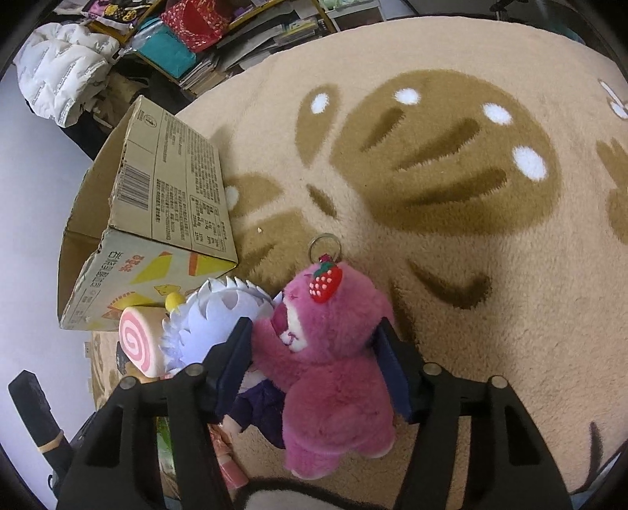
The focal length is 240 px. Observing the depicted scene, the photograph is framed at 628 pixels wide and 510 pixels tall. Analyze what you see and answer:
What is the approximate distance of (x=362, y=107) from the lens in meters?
0.167

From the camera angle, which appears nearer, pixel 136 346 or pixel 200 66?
pixel 136 346

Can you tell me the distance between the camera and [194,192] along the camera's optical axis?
0.165 metres

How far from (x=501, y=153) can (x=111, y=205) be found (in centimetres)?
23.4

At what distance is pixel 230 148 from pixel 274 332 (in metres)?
0.209

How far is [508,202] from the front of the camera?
0.106 metres

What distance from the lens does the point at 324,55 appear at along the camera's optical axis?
0.215 metres

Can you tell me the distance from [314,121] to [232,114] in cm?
14.1

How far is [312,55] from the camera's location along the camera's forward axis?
0.226m

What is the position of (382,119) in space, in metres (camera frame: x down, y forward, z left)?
(-0.107, 0.156, -0.053)

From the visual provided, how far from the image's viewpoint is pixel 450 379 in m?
0.066

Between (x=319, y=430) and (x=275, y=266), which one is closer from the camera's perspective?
(x=319, y=430)

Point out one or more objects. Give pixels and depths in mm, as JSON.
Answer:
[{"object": "purple-haired doll", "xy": [220, 318], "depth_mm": 125}]

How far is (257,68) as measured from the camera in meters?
0.279

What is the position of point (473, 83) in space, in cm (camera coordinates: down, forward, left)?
(-14.5, 12.5, -13.2)

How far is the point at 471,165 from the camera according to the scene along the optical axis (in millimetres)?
121

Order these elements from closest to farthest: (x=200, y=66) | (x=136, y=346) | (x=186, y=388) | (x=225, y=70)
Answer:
(x=186, y=388), (x=136, y=346), (x=200, y=66), (x=225, y=70)

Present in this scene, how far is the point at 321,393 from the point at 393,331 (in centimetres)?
4.0
